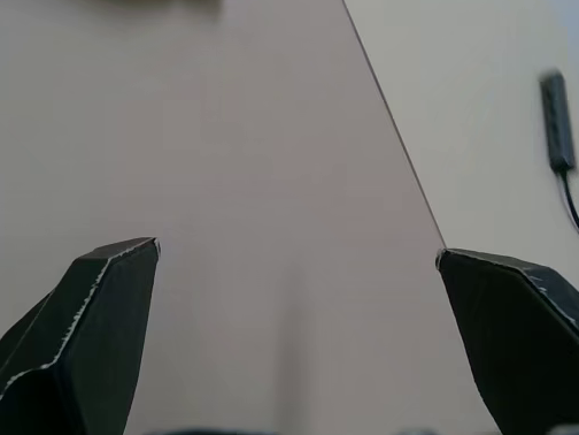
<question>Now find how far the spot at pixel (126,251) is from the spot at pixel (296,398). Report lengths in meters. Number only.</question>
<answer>0.132</answer>
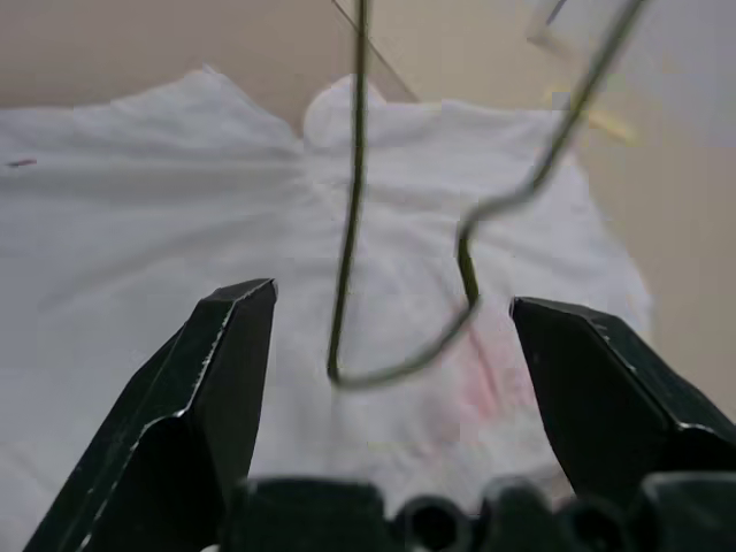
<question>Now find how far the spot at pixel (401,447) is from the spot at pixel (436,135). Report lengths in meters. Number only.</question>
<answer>0.262</answer>
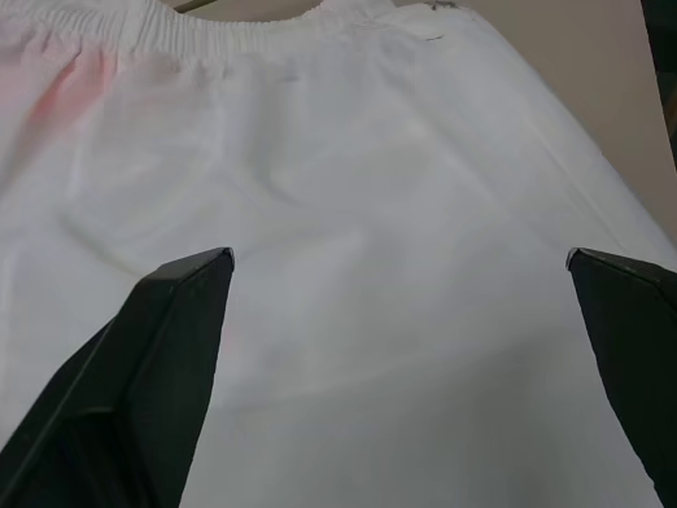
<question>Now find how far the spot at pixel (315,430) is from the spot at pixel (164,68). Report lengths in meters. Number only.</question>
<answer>0.212</answer>
